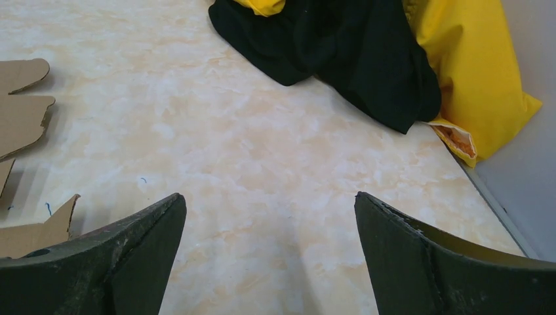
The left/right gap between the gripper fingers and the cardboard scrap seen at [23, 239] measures seventeen centimetres to the left.
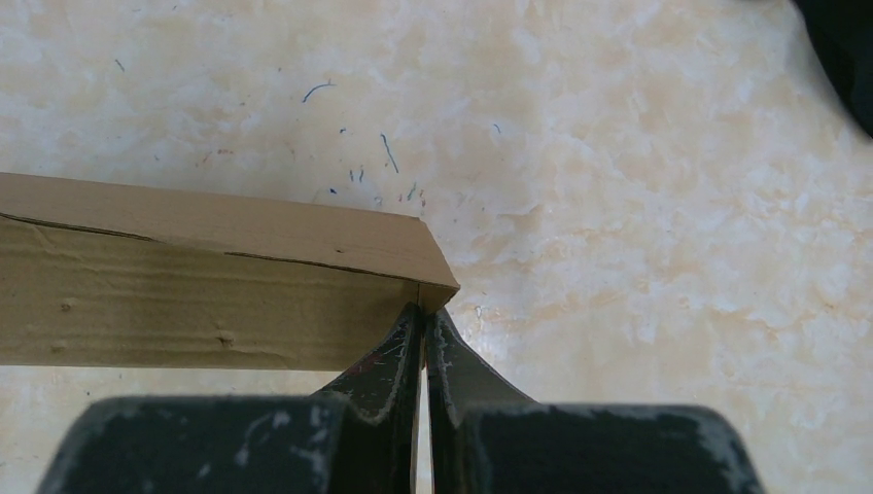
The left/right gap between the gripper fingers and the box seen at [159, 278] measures eight centimetres to the left.
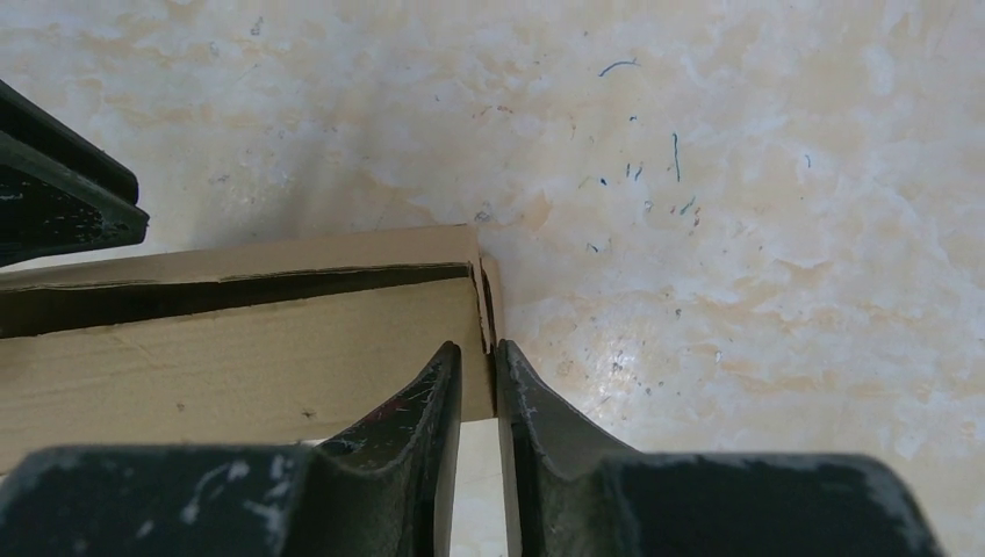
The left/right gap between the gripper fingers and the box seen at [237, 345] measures eight centimetres to the left.
